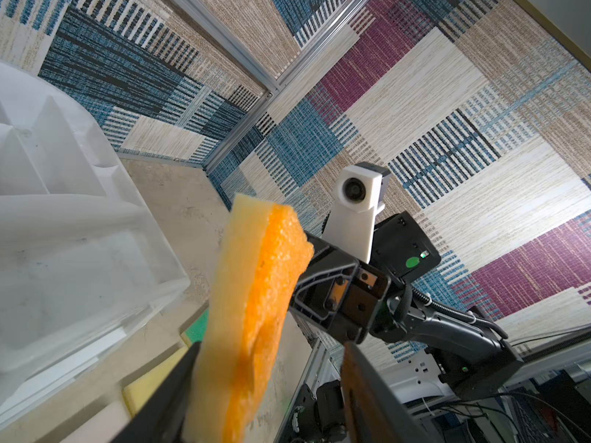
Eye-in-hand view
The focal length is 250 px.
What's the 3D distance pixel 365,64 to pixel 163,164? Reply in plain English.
The estimated distance from pixel 163,164 to pixel 365,64 is 668 millimetres.
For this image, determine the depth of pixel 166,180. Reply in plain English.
The distance from the camera to pixel 166,180 is 687 millimetres.
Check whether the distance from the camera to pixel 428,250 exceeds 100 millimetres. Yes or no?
Yes
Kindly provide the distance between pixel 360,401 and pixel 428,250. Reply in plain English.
The real-world distance between pixel 360,401 and pixel 428,250 is approximately 235 millimetres.
